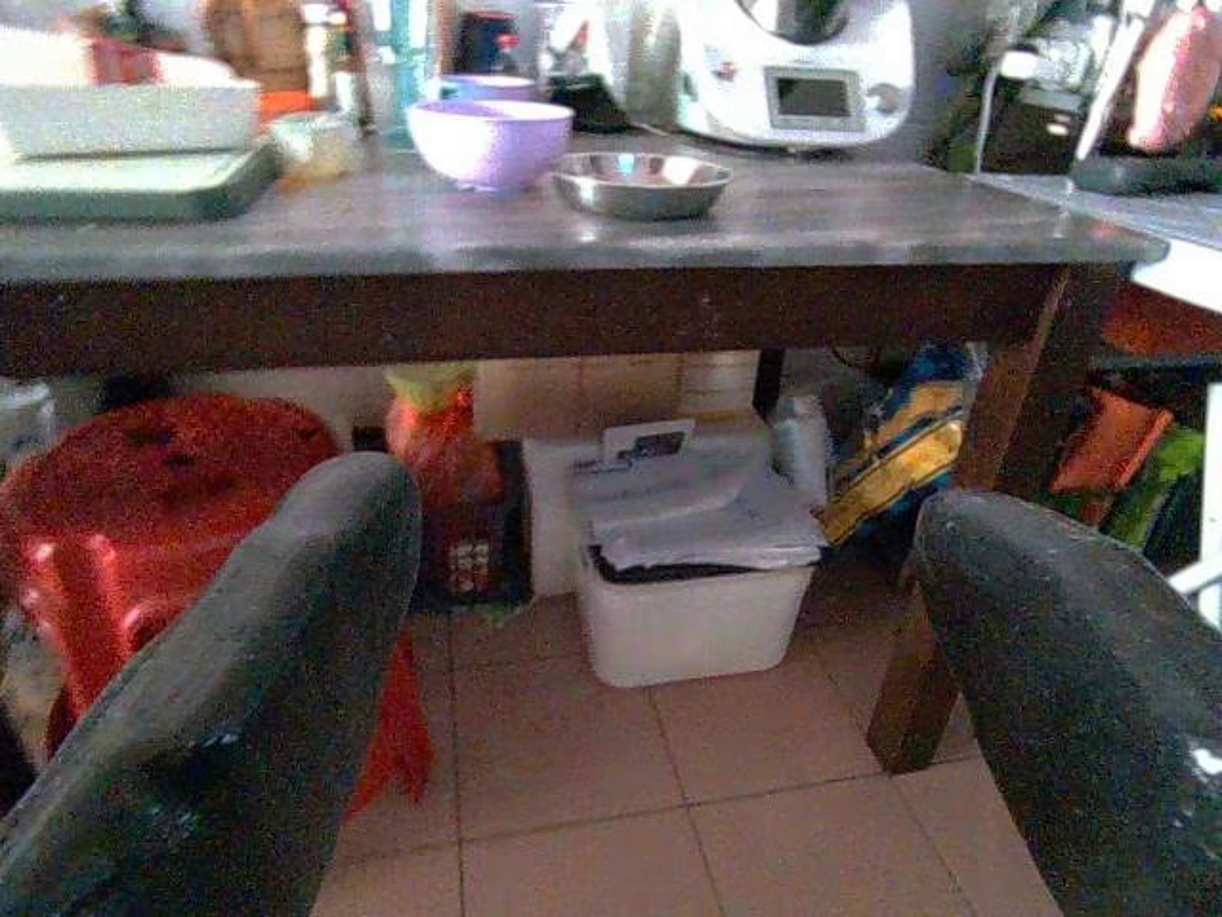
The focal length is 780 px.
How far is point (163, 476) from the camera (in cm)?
70.8
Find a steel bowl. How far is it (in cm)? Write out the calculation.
Pixel: (634, 191)
Endpoints: (556, 186), (724, 186)
Size in pixels = 724 - 556 = 168 px
Real size ~ 12.9 cm
Distance from the camera = focal length * real size / size in pixels = 780 * 12.9 / 168 = 59.9 cm
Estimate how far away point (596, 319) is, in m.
0.581
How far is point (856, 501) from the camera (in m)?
1.146
